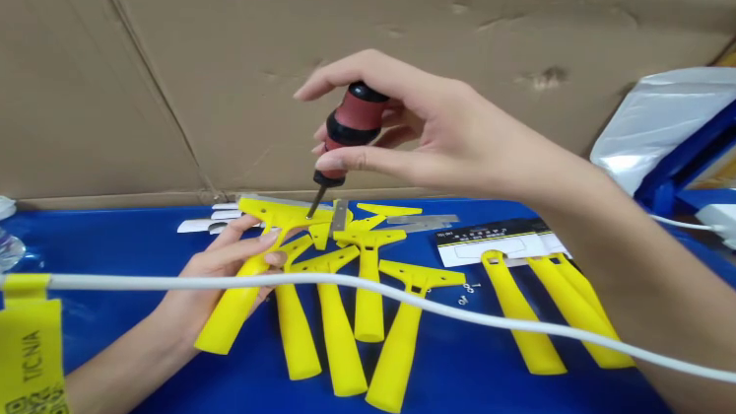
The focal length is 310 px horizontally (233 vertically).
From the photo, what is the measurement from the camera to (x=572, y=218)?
19.2 centimetres

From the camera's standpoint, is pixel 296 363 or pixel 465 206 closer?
pixel 296 363

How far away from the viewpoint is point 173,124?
364mm

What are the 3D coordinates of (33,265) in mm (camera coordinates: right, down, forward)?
(-463, 108, 379)

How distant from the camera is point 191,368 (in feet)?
0.843

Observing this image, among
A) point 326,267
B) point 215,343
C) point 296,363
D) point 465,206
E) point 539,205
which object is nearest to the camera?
point 539,205

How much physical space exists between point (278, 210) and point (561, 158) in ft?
0.801

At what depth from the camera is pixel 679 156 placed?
488 mm

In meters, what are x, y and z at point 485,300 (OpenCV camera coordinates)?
(0.126, 0.135, 0.366)

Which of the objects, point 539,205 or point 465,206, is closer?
point 539,205

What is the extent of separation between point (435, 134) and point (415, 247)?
11.12 inches

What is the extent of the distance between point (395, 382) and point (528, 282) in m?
0.214

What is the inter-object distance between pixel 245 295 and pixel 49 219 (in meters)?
0.486

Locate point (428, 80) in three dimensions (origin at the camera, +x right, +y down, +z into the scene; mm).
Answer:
(29, -84, 157)

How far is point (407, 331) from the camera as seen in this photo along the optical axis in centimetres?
31.2

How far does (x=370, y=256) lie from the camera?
1.296ft

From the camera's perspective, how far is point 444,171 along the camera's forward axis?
0.582 feet

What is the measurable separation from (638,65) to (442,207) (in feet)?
0.994

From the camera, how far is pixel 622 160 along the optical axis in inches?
19.00

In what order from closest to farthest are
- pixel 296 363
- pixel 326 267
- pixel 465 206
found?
pixel 296 363 → pixel 326 267 → pixel 465 206

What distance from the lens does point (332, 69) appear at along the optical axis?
0.517 ft

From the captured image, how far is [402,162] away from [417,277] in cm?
23.7

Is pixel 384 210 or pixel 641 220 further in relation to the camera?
pixel 384 210
